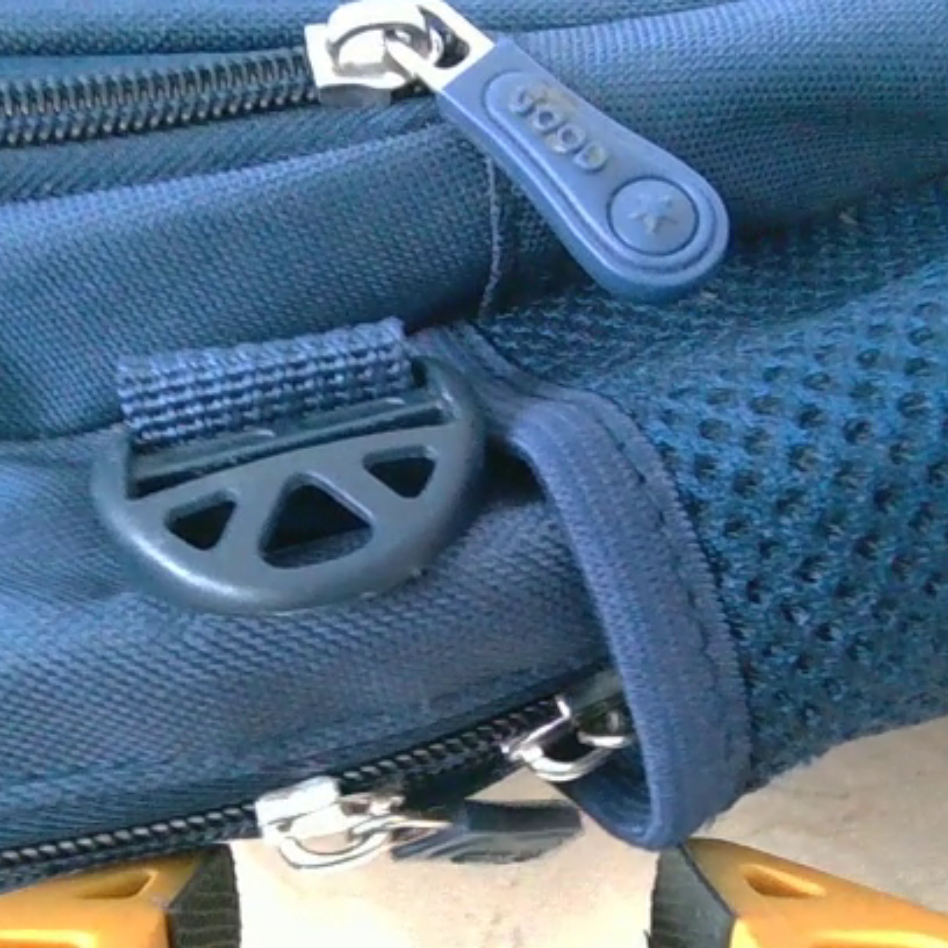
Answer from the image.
Shove the black plastic buckle at (x=324, y=510) toward the zipper at (x=484, y=753): does it go left or right in this picture?
right
If a divider is placed between the zipper at (x=484, y=753) and the black plastic buckle at (x=324, y=510), on which side of it in the image does the zipper at (x=484, y=753) end up, left or right?
right
A horizontal line sweeps down the photo from the top edge. Which of the black plastic buckle at (x=324, y=510) or the zipper at (x=484, y=753) does it touch first?
the black plastic buckle
If you read the image row by row starting at the top edge, which of the black plastic buckle at (x=324, y=510) or the zipper at (x=484, y=753) comes up first?
the black plastic buckle
